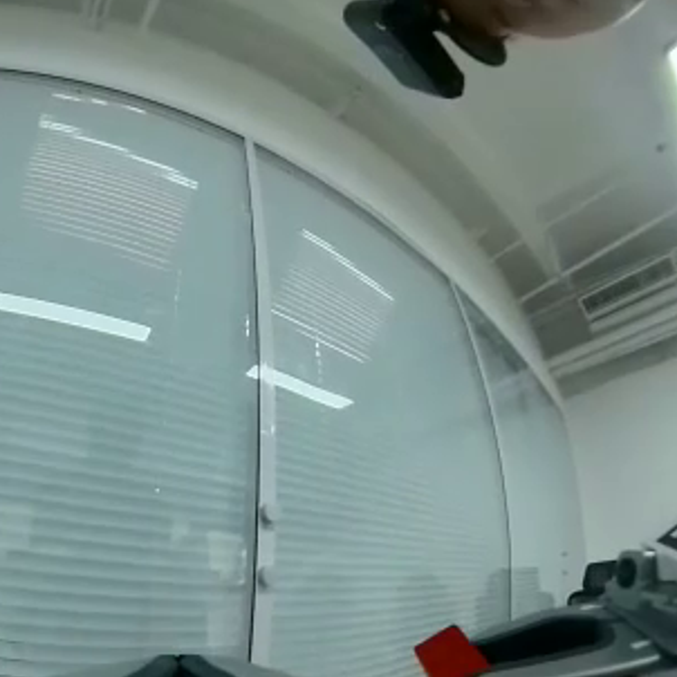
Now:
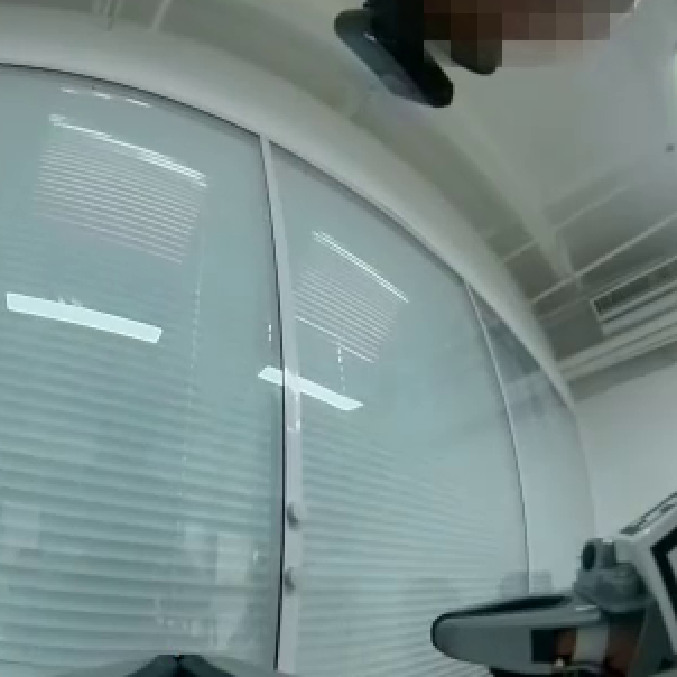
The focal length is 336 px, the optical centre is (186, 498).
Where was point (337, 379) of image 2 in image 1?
[318, 378]
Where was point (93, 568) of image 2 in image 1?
[80, 568]
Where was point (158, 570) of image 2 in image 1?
[144, 569]
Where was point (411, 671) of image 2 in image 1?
[390, 667]
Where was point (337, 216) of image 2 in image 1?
[325, 215]
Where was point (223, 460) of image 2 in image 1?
[207, 461]
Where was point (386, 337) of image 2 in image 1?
[371, 337]
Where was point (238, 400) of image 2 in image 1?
[225, 399]
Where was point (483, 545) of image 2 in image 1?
[464, 542]
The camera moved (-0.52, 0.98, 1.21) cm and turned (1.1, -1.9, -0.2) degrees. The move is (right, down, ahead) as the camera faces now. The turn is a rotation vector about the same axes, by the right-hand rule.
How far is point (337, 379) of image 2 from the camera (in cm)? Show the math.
Same point in image 1: (318, 378)
Lens distortion: too large to triangulate
Depth ≈ 60.4 cm
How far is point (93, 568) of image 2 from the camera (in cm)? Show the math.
Same point in image 1: (80, 568)
Lens distortion: small
Corrected for the turn = (80, 568) rotated by (-1.1, 1.9, 0.2) degrees = (91, 574)
Parallax in y = 574 − 568 = 6 px, too small to triangulate
Depth ≈ 38.9 cm
